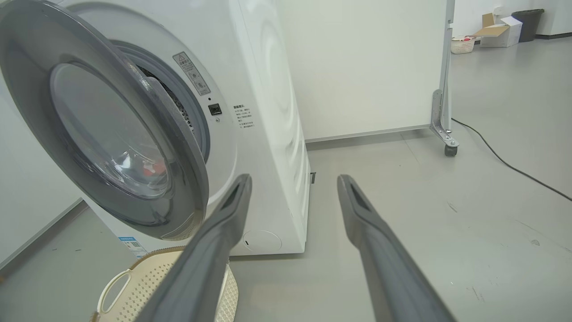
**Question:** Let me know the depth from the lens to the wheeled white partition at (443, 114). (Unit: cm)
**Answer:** 89.2 cm or so.

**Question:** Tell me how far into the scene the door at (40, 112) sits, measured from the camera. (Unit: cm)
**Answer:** It's 42.1 cm away.

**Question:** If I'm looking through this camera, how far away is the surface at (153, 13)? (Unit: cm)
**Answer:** The surface at (153, 13) sits about 31.1 cm away.

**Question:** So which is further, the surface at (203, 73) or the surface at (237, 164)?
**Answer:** The surface at (237, 164) is the more distant one.

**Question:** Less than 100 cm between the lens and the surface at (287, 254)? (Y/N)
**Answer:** Y.

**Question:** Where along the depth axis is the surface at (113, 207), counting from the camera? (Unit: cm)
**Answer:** Close to 49.4 cm.

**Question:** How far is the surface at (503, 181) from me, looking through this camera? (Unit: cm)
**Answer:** The camera is 66.5 cm from the surface at (503, 181).

